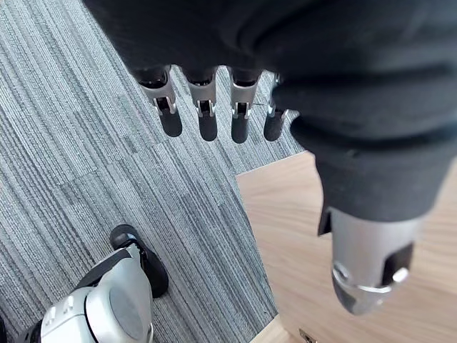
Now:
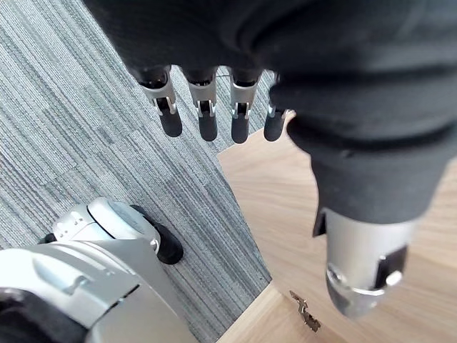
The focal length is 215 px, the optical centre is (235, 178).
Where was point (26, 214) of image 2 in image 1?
[36, 213]
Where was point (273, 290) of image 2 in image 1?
[279, 326]
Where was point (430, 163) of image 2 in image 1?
on the gripper
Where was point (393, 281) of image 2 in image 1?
on the gripper
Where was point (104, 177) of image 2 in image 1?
[121, 185]
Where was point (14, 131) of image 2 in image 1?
[41, 128]
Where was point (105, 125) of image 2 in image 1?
[131, 134]
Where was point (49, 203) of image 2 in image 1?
[62, 204]
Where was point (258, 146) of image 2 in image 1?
[290, 171]
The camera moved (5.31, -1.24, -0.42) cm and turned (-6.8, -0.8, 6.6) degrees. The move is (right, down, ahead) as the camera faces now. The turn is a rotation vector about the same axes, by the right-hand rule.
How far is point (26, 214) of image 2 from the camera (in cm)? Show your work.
Same point in image 1: (36, 213)
Lens distortion: small
Corrected for the turn = (36, 213) rotated by (6.8, 0.8, -6.6) degrees = (49, 209)
Disparity in x = 49 - 26 = 23 px
Pixels from centre = 49 - 235 = -186 px
Depth = (focal length * move right - pixels from centre * move ahead) / disparity = (215 * 5.31 - (-186) * (-0.42)) / 23 = (1141.65 - 78.12) / 23 = 1063.53 / 23 = 46.2 cm
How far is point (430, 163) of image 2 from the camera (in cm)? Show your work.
Same point in image 1: it moves with the camera, so can't triangulate
Estimated depth: about 4.1 cm
